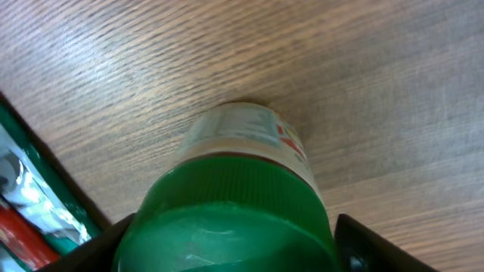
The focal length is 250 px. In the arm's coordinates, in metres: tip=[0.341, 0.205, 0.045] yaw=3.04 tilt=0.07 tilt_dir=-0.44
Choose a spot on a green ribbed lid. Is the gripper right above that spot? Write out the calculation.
Green ribbed lid: at (231, 217)
Spot straight below the gripper: (245, 157)
Error right in the image ≈ -0.001 m
Error up in the image ≈ 0.026 m (measured in the arm's xy plane; from this camera angle, the point appears below the landing spot)
Image right, in the arm's axes = (cos(yaw), sin(yaw)) = (cos(3.04), sin(3.04)) = (-0.995, 0.101)
Image up, in the arm's axes = (-sin(yaw), cos(yaw)) = (-0.101, -0.995)
Move = error right * image right + error up * image up = -0.001 * (-0.995, 0.101) + 0.026 * (-0.101, -0.995) = (-0.002, -0.026) m
New position = tip + move = (0.341, 0.205) + (-0.002, -0.026) = (0.339, 0.179) m
Length of the move = sqrt((-0.002)^2 + (-0.026)^2) = 0.026 m
Lined up (within 0.02 m)? 0.026 >= 0.02, so no
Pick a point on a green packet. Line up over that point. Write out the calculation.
Green packet: at (35, 192)
Spot straight below the gripper: (245, 157)
Error right in the image ≈ -0.132 m
Error up in the image ≈ -0.026 m
Image right, in the arm's axes = (cos(yaw), sin(yaw)) = (cos(3.04), sin(3.04)) = (-0.995, 0.101)
Image up, in the arm's axes = (-sin(yaw), cos(yaw)) = (-0.101, -0.995)
Move = error right * image right + error up * image up = -0.132 * (-0.995, 0.101) + (-0.026) * (-0.101, -0.995) = (0.134, 0.013) m
New position = tip + move = (0.341, 0.205) + (0.134, 0.013) = (0.475, 0.218) m
Length of the move = sqrt(0.134^2 + 0.013^2) = 0.135 m
Lined up before moving (within 0.02 m)? 0.135 >= 0.02, so no
